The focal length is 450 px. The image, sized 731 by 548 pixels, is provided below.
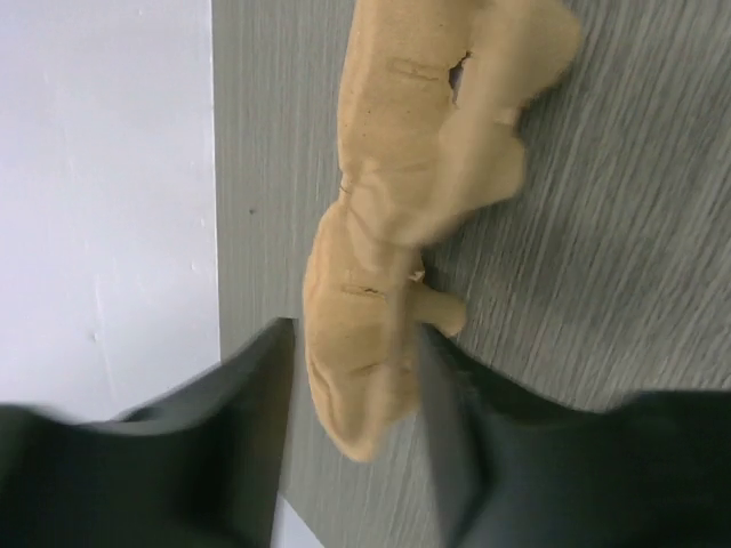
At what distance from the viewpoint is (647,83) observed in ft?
0.459

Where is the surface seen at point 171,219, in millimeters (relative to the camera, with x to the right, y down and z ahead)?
(-159, -46, 364)

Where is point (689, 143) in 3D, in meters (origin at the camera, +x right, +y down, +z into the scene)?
(0.099, -0.041, 0.136)

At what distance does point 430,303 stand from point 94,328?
29.5cm

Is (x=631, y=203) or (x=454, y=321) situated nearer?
(x=631, y=203)

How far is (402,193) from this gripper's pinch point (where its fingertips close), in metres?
0.052

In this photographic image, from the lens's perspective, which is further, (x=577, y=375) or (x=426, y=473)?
(x=426, y=473)

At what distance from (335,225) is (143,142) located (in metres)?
0.221

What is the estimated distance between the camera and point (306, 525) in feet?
1.300

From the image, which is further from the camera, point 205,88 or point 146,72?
point 205,88

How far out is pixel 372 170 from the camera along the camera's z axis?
166mm

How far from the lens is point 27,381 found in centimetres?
33.8

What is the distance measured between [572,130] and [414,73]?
2.38 inches

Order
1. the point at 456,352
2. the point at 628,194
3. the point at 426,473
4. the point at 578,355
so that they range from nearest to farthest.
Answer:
the point at 456,352 < the point at 628,194 < the point at 578,355 < the point at 426,473

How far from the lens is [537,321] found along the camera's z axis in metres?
0.186

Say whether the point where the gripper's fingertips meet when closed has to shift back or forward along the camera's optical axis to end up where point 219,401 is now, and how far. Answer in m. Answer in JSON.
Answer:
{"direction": "back", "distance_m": 0.068}

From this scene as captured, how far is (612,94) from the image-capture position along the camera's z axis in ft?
0.483

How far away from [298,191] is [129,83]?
142mm

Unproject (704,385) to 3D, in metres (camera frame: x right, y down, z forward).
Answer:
(0.112, 0.036, 0.147)

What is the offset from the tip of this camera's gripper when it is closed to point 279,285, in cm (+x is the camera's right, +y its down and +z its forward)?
(-6.2, -1.1, 18.5)

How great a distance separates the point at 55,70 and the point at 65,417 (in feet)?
0.883

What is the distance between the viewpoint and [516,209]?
182 mm

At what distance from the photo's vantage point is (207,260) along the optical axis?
40.2 centimetres

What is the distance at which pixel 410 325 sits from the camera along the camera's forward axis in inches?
7.54

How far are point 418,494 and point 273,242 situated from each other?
195mm

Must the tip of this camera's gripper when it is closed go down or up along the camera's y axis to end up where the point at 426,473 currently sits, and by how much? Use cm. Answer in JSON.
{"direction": "down", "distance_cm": 9.6}

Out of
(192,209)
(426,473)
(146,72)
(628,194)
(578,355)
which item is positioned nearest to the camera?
(628,194)
